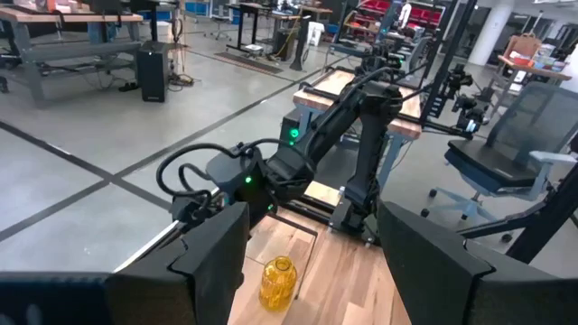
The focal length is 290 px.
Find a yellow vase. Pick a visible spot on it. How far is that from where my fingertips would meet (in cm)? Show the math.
Where the fingertips would meet: at (317, 215), depth ≈ 11.0 cm
Yellow vase: at (280, 272), depth ≈ 50.0 cm
Forward = object depth - fingertip depth = 50.0 - 11.0 = 39.0 cm
Right of the fingertips ≈ -2.8 cm
Down from the fingertips ≈ 16.5 cm
Total distance = √(forward² + right² + down²) = √(39.0² + (-2.8)² + 16.5²) = 42.4 cm
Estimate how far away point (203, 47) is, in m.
5.962
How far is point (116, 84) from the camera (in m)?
3.672
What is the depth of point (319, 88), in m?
2.058
